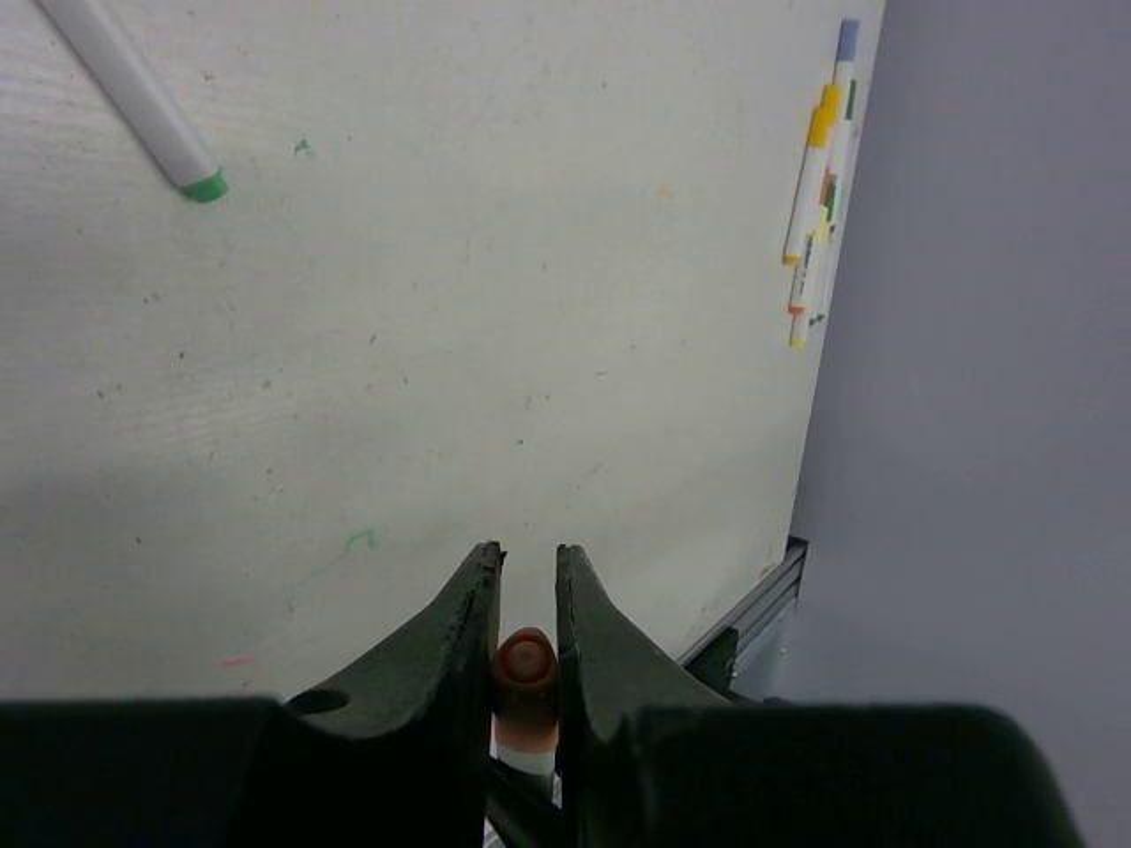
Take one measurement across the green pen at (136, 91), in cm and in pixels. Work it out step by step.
Actual size: about 1.3 cm
Opposite edges: (115, 108), (156, 77)
Apparent size = sqrt((156 - 115)^2 + (108 - 77)^2) = 51 px
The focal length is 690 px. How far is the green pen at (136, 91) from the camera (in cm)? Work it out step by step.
Distance = focal length * actual size / apparent size = 690 * 1.3 / 51 = 17.6 cm
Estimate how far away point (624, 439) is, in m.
0.428
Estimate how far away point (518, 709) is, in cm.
11.7
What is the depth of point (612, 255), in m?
0.369
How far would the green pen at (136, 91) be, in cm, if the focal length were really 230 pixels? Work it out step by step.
Distance = focal length * actual size / apparent size = 230 * 1.3 / 51 = 5.9 cm
